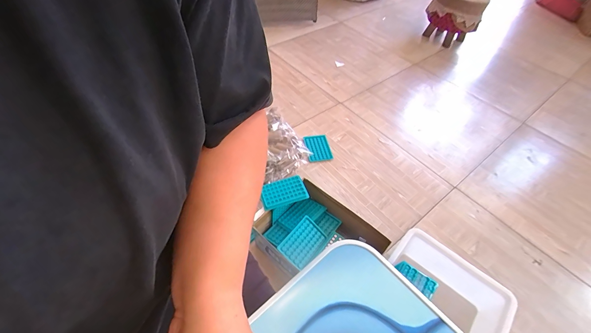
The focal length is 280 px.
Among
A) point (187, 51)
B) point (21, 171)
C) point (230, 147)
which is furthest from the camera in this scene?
point (230, 147)

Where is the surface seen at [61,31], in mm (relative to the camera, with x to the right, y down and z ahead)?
(-107, -62, 127)

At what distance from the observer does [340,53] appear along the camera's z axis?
158.9 cm

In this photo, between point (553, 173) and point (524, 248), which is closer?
point (524, 248)

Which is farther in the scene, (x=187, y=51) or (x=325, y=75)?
(x=325, y=75)

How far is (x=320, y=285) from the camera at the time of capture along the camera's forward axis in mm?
281

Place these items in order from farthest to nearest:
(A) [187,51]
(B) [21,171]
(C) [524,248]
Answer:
(C) [524,248] → (A) [187,51] → (B) [21,171]

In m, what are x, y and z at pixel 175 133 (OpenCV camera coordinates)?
(-0.086, -0.024, 0.197)

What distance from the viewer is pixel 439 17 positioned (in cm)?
159.0

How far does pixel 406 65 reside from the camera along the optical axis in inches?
59.88

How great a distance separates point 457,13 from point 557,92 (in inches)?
27.68

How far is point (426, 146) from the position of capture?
1.16 metres

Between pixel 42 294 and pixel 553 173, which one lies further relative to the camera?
pixel 553 173

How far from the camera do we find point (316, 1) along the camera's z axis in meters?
1.72

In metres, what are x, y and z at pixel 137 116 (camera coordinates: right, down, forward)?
(-0.094, -0.030, 0.164)

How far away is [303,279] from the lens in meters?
0.28

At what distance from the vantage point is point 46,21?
121 mm

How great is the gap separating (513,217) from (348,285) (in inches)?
38.60

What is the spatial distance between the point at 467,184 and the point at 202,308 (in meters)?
1.14

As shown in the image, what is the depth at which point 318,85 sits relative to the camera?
4.499 ft

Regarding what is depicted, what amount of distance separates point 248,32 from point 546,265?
113.1cm

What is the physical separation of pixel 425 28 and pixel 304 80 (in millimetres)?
970

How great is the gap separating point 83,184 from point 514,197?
1285mm
